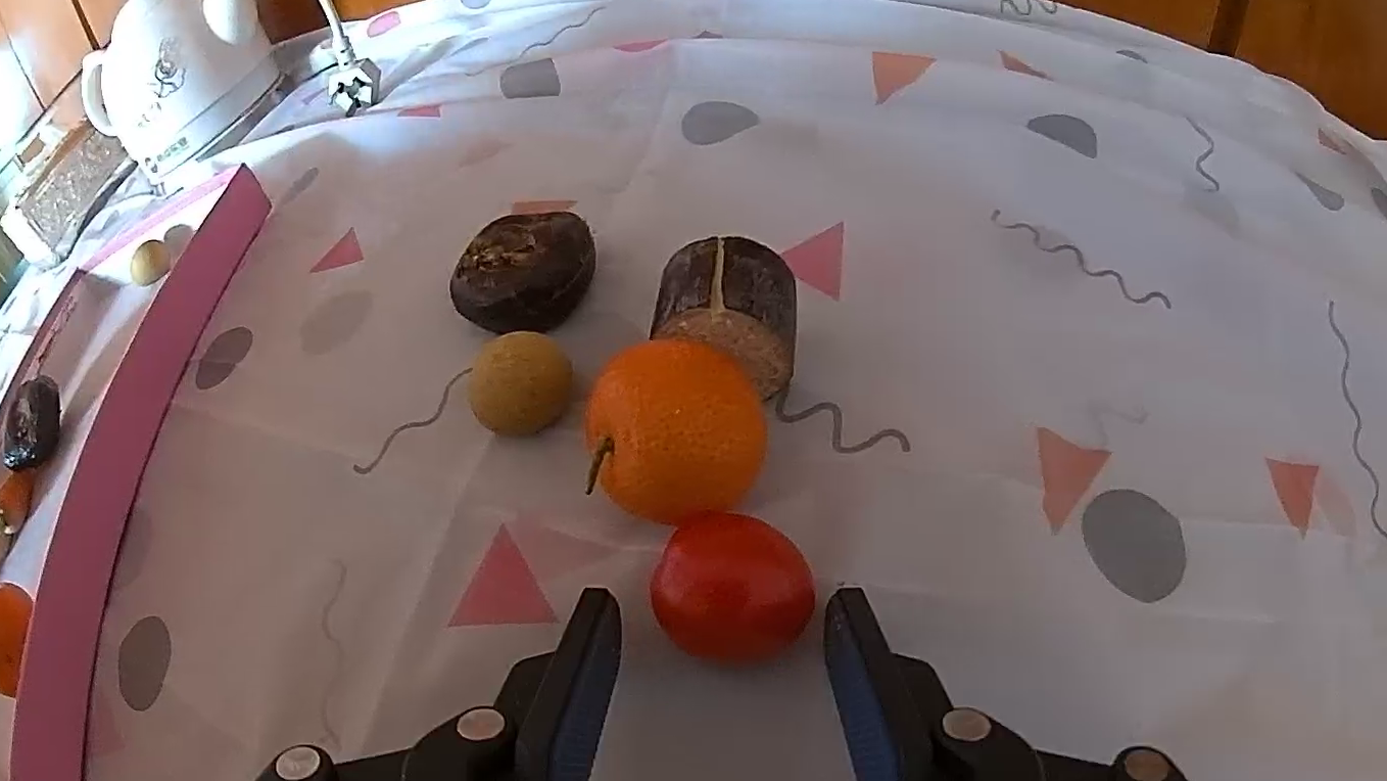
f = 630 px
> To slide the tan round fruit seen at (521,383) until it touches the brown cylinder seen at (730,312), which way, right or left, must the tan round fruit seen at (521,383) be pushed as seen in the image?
right
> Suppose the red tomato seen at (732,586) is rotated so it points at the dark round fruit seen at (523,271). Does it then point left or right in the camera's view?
left
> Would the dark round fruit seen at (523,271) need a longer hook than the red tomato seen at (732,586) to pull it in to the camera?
yes
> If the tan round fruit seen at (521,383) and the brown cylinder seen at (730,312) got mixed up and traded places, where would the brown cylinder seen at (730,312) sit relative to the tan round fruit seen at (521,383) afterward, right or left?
left
